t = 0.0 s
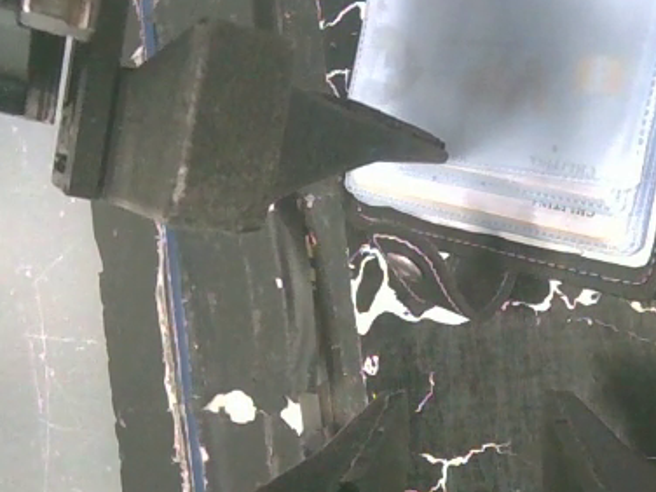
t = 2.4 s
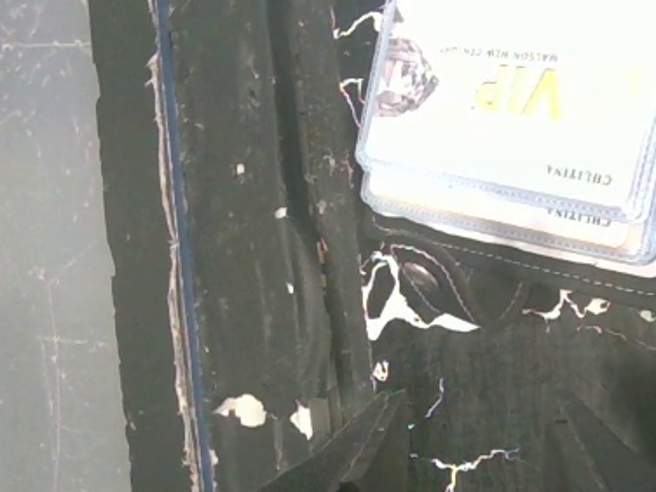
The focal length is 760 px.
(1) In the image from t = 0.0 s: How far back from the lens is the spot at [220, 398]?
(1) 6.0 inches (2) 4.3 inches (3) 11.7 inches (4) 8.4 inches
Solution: 3
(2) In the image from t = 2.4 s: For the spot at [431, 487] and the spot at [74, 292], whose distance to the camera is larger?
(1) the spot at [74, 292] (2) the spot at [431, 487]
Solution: 1
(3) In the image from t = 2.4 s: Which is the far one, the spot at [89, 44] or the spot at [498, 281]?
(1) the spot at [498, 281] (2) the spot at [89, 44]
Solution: 2
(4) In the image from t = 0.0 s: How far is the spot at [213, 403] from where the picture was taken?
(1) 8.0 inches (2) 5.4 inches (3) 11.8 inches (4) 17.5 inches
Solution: 3
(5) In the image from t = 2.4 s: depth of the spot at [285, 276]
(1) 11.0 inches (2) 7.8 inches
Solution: 1
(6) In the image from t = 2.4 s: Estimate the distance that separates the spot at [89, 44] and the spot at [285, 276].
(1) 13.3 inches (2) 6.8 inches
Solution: 2
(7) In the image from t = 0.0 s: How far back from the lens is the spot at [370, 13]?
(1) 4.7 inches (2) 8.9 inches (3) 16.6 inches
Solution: 2
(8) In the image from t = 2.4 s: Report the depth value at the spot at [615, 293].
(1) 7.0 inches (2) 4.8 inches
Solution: 1
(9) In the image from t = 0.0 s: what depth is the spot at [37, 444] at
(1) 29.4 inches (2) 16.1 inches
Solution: 2
